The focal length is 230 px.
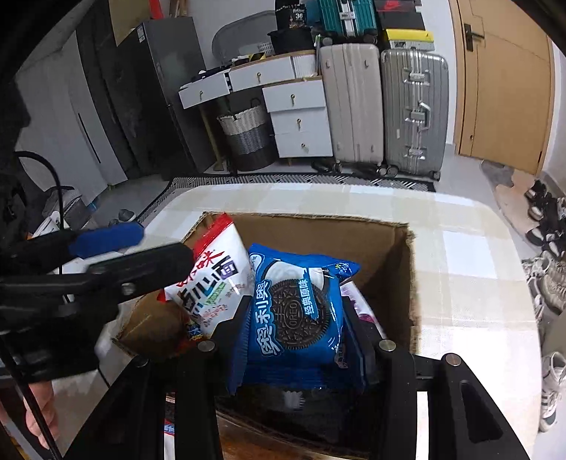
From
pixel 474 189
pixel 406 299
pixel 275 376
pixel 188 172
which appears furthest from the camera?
pixel 188 172

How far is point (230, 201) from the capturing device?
1.510 ft

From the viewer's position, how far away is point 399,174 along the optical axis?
1.49m

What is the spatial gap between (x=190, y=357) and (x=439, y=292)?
0.891 feet

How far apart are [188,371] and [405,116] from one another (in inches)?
65.35

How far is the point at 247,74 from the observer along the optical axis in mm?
1408

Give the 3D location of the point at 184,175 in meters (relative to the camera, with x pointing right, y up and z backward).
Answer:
(-1.030, 0.583, -2.198)

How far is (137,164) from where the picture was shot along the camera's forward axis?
7.750ft

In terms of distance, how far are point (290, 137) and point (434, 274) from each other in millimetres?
1665

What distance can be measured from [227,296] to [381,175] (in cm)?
160.8

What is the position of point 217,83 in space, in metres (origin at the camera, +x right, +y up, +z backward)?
(-0.520, 1.149, -1.474)

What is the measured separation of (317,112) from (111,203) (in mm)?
2674

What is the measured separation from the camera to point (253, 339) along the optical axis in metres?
0.10

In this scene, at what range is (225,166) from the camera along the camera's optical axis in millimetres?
2125

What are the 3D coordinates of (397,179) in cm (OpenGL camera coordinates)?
(80.5, 37.3, -144.6)

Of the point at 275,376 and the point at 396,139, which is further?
the point at 396,139

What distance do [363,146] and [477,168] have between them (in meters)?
1.10

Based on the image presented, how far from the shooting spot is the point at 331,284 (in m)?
0.12

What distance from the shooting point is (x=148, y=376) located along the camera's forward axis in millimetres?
56

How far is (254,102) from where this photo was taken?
1714 millimetres

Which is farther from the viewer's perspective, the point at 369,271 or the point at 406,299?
the point at 369,271

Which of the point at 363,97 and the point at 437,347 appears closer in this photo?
the point at 437,347

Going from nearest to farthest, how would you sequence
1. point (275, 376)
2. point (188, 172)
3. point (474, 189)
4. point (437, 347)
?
1. point (275, 376)
2. point (437, 347)
3. point (474, 189)
4. point (188, 172)
